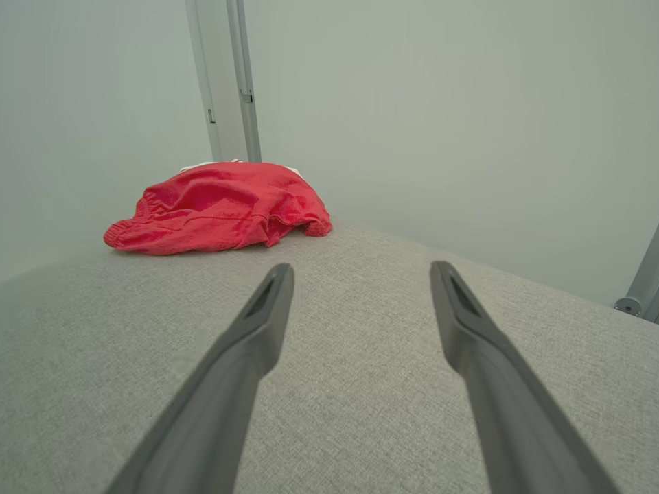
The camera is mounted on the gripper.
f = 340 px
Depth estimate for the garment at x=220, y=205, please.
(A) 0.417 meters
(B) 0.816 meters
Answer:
A
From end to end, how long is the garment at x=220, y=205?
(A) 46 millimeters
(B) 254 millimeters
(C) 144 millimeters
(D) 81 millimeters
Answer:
B
